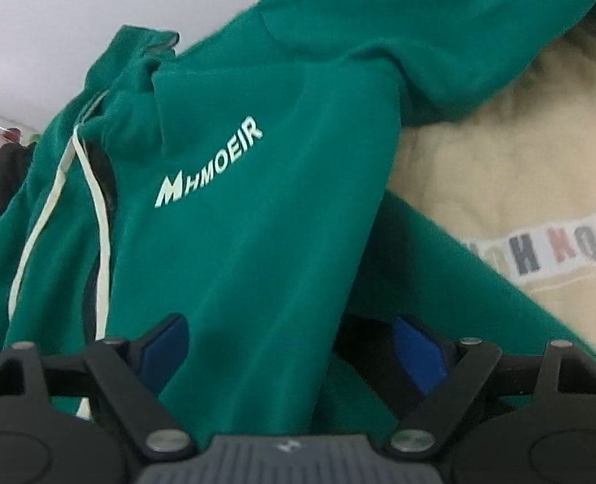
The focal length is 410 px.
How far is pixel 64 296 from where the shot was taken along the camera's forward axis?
320 mm

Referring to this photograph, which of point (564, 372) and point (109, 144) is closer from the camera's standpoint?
point (564, 372)

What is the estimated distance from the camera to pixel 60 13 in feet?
3.947

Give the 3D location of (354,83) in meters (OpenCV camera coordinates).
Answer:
(0.033, -0.092, 0.232)

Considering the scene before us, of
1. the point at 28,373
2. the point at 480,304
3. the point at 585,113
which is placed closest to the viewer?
the point at 28,373

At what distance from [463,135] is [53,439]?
25.0 centimetres

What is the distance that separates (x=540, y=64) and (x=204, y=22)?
1369mm

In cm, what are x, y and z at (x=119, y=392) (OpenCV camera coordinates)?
(-3.3, 2.9, 7.0)

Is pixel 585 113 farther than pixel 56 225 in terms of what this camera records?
No

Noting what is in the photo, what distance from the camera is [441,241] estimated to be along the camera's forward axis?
18.7 centimetres

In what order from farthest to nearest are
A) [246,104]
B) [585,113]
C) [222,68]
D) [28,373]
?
1. [222,68]
2. [246,104]
3. [585,113]
4. [28,373]

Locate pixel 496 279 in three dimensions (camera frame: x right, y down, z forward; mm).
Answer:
(84, 16, 162)

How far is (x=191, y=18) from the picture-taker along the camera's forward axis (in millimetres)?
1307

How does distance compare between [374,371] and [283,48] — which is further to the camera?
[283,48]

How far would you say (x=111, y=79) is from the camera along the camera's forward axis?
21.19 inches

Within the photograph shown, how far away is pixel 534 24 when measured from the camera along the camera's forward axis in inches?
7.32

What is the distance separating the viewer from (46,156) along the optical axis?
450 millimetres

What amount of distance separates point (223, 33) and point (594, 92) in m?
0.339

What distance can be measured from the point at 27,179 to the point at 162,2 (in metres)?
1.122

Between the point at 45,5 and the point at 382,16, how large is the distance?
1.511 meters

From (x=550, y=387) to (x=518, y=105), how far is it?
8.46 inches

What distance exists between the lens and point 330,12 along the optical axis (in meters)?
0.315

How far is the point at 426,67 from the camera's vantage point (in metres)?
0.231
